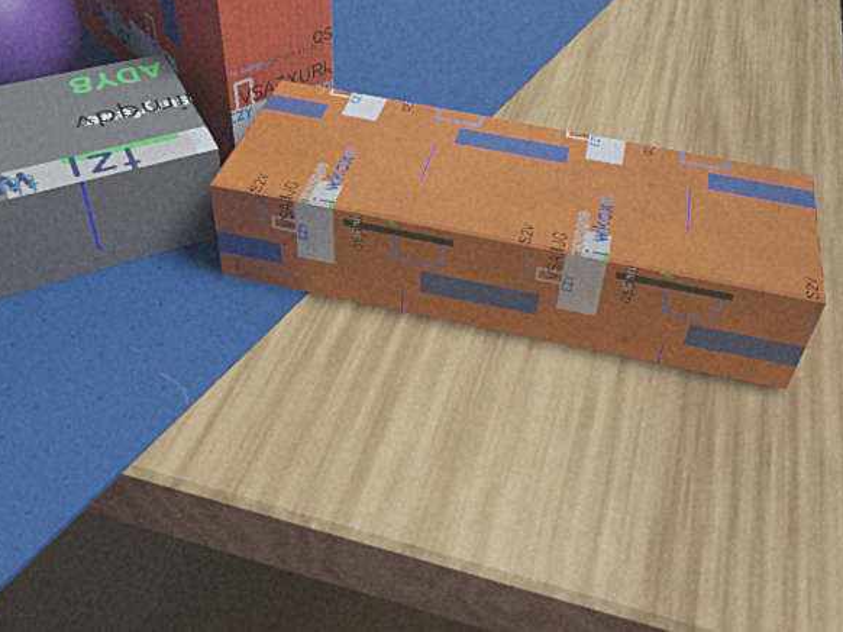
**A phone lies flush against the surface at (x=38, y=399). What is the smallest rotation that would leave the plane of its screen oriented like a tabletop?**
0°

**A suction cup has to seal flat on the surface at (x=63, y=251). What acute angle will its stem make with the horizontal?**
0°

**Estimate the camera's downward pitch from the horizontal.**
47°

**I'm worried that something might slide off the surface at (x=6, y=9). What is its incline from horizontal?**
51°

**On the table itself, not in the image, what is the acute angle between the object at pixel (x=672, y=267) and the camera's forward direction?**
78°

